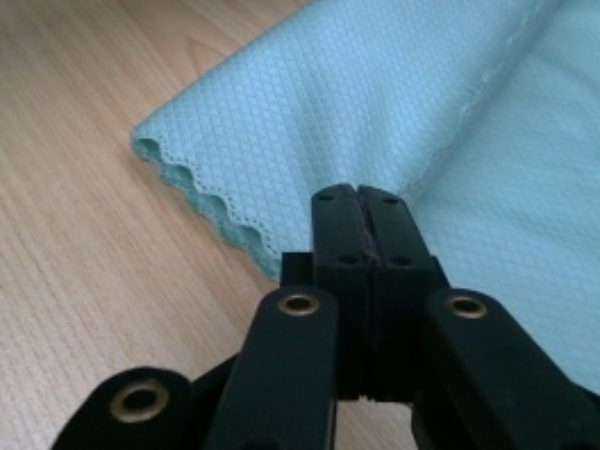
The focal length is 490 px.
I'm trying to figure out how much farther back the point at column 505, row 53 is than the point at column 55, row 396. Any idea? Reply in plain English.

I'd say 5.5 cm.

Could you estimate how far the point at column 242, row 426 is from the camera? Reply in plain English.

Somewhere near 5.3 cm.

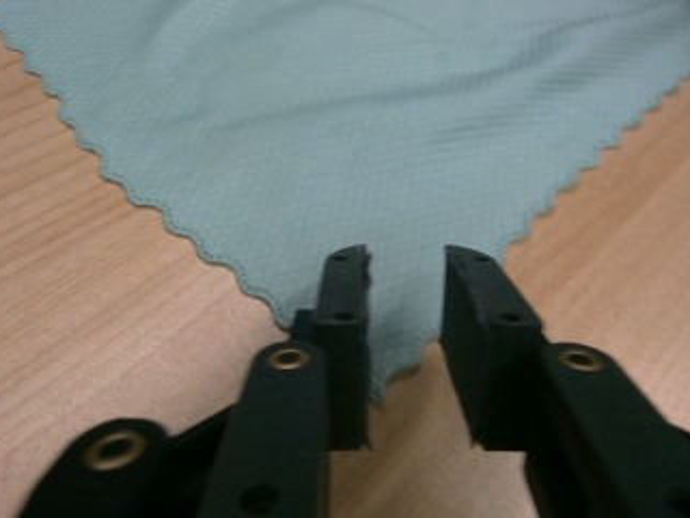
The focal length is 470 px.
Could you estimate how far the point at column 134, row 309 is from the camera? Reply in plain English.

Somewhere near 11.6 cm.

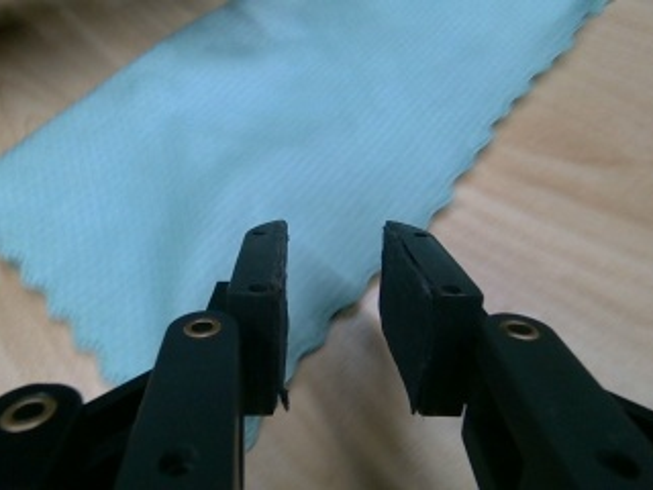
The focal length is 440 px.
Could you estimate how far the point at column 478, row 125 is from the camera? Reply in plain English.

Somewhere near 15.4 cm.

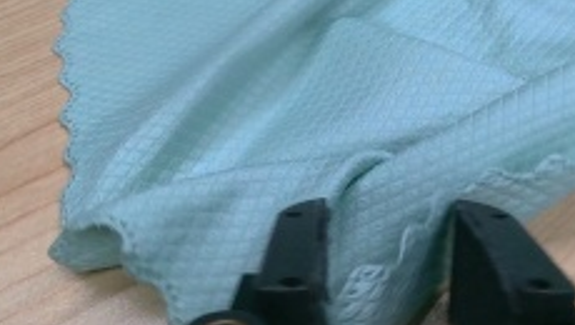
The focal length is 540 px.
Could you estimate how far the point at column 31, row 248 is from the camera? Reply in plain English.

Somewhere near 12.1 cm.

